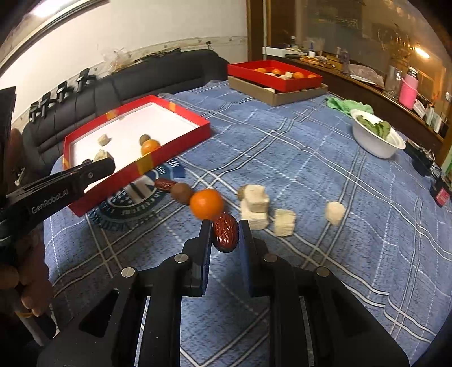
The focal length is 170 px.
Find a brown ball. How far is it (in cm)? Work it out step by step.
Pixel: (181, 191)
Edge pixels: (177, 201), (186, 183)
Size in pixels = √((186 - 177)² + (201 - 183)²) = 20 px
True size ≈ 2.1 cm
Distance from the camera = focal length × true size / size in pixels = 170 × 2.1 / 20 = 17.9 cm
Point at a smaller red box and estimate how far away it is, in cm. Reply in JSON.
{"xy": [243, 70], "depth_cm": 43.7}
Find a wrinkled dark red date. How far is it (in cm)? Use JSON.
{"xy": [225, 224], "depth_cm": 11.4}
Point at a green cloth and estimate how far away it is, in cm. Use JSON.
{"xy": [344, 106], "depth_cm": 38.2}
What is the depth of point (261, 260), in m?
0.075
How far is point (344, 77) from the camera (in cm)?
53.2
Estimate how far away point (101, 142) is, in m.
0.277
